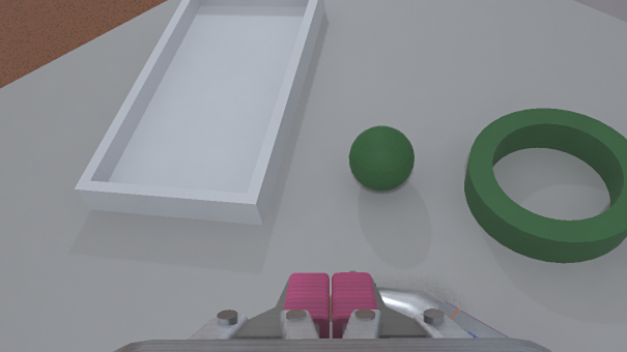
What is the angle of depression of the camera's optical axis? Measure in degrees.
51

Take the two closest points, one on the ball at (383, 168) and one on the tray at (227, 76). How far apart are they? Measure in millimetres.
52

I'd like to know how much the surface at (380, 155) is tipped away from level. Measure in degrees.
35

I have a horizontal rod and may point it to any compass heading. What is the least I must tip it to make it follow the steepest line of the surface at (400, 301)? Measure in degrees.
29

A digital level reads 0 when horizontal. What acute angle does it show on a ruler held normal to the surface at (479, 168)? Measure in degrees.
90

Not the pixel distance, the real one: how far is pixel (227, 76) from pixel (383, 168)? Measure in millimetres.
178

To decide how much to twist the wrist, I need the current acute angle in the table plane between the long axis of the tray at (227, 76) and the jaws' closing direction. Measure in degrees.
80

